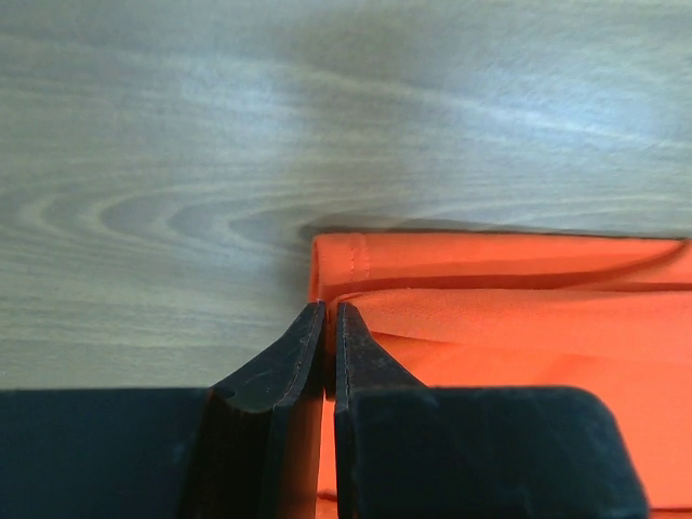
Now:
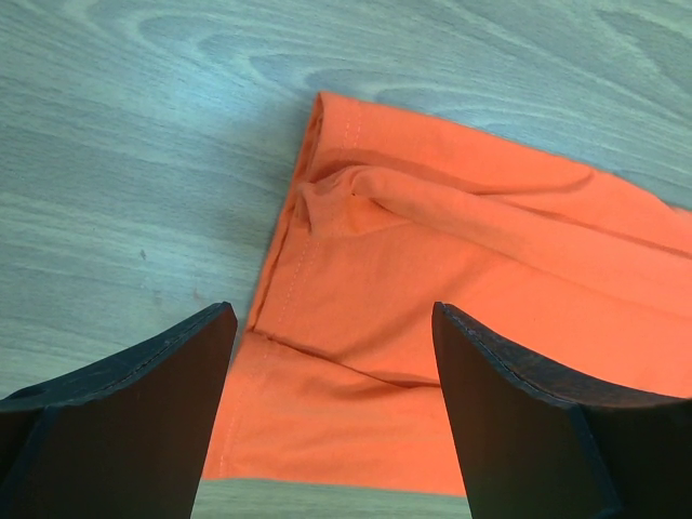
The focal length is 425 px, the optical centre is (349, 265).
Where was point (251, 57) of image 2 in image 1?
[231, 223]
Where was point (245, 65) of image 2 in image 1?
[226, 232]
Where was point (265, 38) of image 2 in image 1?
[242, 198]
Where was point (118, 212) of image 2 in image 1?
hidden
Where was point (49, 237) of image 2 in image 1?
hidden
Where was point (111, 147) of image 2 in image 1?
[105, 341]
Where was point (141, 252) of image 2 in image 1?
hidden
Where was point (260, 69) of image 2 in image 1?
[243, 233]
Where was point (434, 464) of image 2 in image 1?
out of view
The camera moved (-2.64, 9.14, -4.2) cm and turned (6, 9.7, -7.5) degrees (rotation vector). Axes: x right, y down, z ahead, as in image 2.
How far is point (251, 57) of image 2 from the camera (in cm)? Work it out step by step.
Same point in image 1: (231, 223)
Lens distortion: small
Without the rotation = (231, 223) rotated by (-6, -9.7, 7.5) degrees = (154, 246)
Parallax in y = 246 - 57 = 189 px
Pixels from centre = 246 - 265 = -19 px
Depth = (focal length · move down - pixels from centre · move ahead) / parallax = (425 · 9.14 - (-19) · (-4.2)) / 189 = (3884.5 - 79.8) / 189 = 3804.7 / 189 = 20.1 cm
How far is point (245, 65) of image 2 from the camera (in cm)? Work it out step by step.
Same point in image 1: (226, 232)
Lens distortion: small
Without the rotation = (226, 232) rotated by (-6, -9.7, 7.5) degrees = (147, 254)
Parallax in y = 254 - 65 = 189 px
Pixels from centre = 254 - 265 = -11 px
Depth = (focal length · move down - pixels from centre · move ahead) / parallax = (425 · 9.14 - (-11) · (-4.2)) / 189 = (3884.5 - 46.2) / 189 = 3838.3 / 189 = 20.3 cm
